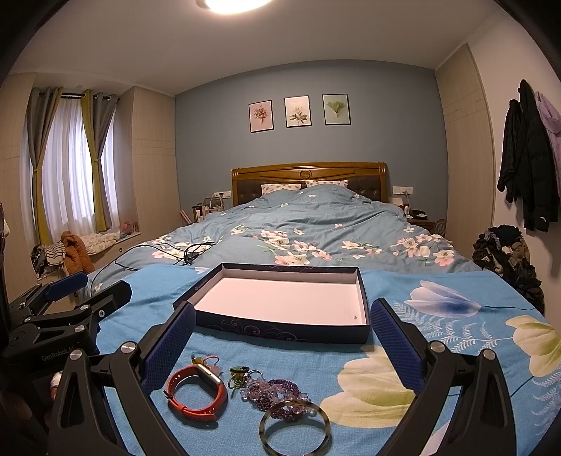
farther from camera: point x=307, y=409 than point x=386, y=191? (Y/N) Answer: N.
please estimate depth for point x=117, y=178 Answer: 2.06 meters.
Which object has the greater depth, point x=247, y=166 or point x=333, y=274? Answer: Point x=247, y=166.
